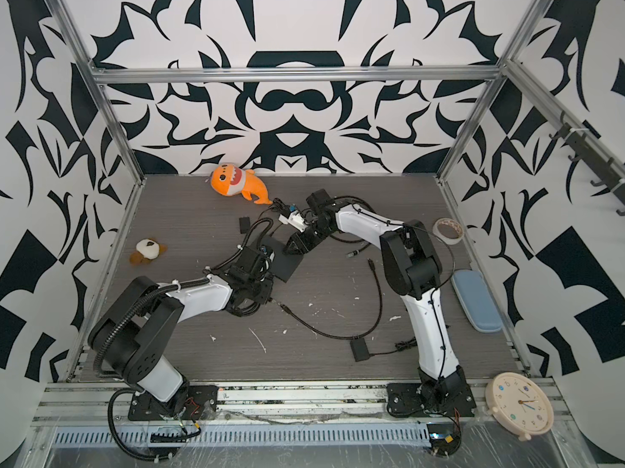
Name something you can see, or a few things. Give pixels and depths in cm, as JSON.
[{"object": "blue glasses case", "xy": [475, 296], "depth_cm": 90.4}, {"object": "black braided ethernet cable", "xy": [289, 312], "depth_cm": 89.7}, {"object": "orange plush fish toy", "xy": [229, 180], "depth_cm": 110.9}, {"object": "small brown plush toy", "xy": [147, 249], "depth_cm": 99.2}, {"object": "white double-sided tape roll", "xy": [449, 231], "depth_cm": 107.8}, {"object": "aluminium frame", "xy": [532, 384], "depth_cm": 75.4}]
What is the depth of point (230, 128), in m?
1.13
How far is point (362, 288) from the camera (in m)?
0.95
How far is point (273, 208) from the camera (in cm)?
113.4
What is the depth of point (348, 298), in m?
0.93
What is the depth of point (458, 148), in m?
1.17
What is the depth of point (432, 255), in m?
0.63
